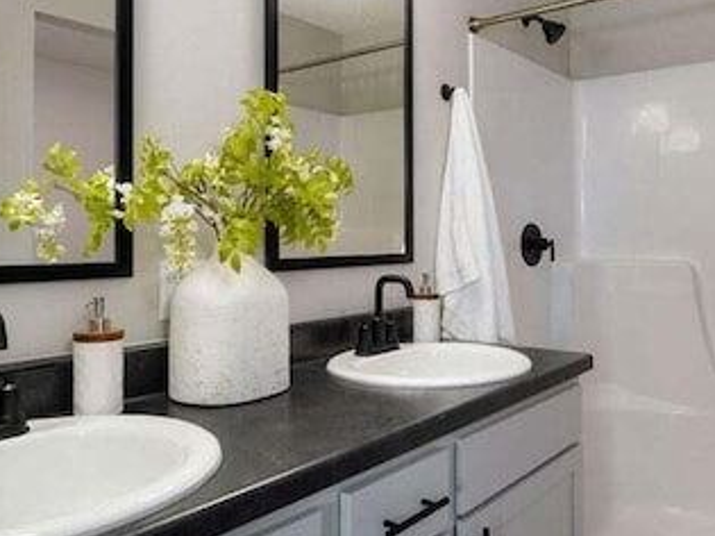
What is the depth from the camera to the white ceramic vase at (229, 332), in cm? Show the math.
Edges: (217, 260), (217, 407)
True span across the view ≈ 25.1 cm
Span in the image = 407 − 260 = 147 px
Focal length ≈ 630 px
Depth = focal length × true span ÷ span in the image = 630 × 25.1 ÷ 147 = 107.6 cm
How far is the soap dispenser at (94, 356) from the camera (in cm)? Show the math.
Edges: (97, 295), (97, 415)
True span across the view ≈ 18.8 cm
Span in the image = 415 − 295 = 120 px
Depth = focal length × true span ÷ span in the image = 630 × 18.8 ÷ 120 = 98.7 cm
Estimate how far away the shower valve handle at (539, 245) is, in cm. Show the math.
Edges: (534, 222), (534, 267)
True span across the view ≈ 16.6 cm
Span in the image = 267 − 222 = 45 px
Depth = focal length × true span ÷ span in the image = 630 × 16.6 ÷ 45 = 232.4 cm
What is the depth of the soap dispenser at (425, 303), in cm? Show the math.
Edges: (423, 273), (427, 343)
True span across the view ≈ 18.6 cm
Span in the image = √((427 − 423)² + (343 − 273)²) = 70 px
Depth = focal length × true span ÷ span in the image = 630 × 18.6 ÷ 70 = 167.4 cm
